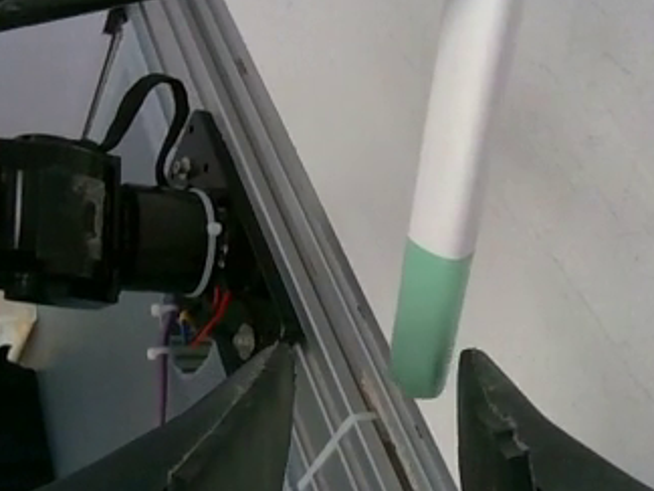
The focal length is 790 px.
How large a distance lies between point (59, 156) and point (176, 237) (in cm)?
7.7

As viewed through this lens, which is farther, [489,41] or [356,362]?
[356,362]

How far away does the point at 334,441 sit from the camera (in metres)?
0.380

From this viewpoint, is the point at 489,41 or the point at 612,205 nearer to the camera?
the point at 489,41

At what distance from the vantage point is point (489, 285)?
0.297 meters

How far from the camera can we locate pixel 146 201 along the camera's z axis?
45.2cm

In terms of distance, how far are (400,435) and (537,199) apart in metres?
0.125

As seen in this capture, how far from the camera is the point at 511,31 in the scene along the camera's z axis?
0.410 ft

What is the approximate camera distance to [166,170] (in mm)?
576

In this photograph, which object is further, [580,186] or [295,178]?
[295,178]

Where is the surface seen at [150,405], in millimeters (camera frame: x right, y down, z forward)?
(-125, 115, 576)

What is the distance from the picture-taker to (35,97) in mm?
748

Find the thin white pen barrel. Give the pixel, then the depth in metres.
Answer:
[471, 87], 0.126 metres

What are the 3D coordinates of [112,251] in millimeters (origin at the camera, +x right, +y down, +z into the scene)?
(-112, 4, 430)

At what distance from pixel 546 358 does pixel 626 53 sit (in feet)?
0.347

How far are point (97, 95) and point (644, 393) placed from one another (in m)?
0.635

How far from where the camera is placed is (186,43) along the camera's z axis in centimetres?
58.9

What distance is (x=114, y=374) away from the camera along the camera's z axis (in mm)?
650
